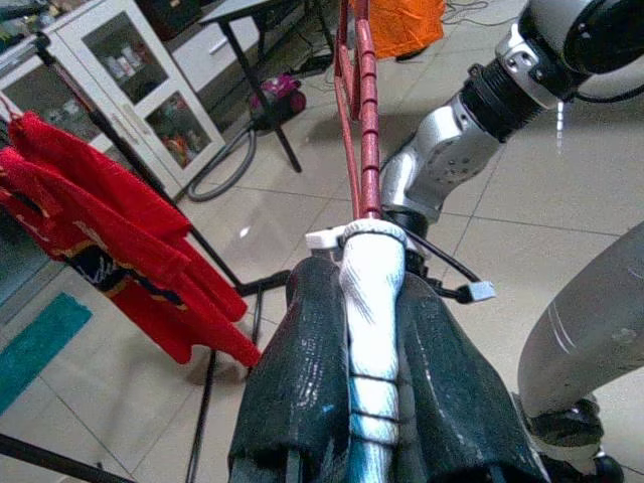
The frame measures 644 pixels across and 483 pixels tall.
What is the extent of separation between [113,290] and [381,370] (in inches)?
37.60

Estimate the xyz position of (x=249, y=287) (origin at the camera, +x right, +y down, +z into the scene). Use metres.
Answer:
(-0.234, 0.144, 1.250)

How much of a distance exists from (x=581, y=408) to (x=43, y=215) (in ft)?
3.014

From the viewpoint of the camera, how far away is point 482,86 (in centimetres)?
30.8

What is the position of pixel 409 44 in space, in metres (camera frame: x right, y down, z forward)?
(0.204, -0.477, 0.997)

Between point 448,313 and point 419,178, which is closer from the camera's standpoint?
point 448,313

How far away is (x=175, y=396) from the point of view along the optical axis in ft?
3.732

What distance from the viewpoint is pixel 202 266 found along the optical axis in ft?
3.115

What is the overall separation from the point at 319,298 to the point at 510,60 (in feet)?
0.946

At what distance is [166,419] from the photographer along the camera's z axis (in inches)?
43.48

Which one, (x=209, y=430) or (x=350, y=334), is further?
(x=209, y=430)

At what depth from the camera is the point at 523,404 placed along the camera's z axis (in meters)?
0.523

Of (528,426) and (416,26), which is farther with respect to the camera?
(416,26)

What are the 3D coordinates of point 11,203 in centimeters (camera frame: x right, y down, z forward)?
(-58.3, -6.7, 75.5)

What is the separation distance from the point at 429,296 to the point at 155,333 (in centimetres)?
100.2

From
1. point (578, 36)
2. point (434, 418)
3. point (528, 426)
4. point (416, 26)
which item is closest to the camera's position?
point (434, 418)

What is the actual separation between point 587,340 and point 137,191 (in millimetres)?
765

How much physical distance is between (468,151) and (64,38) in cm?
155.8

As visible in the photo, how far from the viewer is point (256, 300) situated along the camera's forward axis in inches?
48.62

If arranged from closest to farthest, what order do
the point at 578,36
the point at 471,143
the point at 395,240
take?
the point at 395,240
the point at 578,36
the point at 471,143

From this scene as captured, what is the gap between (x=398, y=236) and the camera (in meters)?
0.095

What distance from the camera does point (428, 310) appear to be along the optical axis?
0.075 meters

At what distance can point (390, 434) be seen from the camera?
68 millimetres
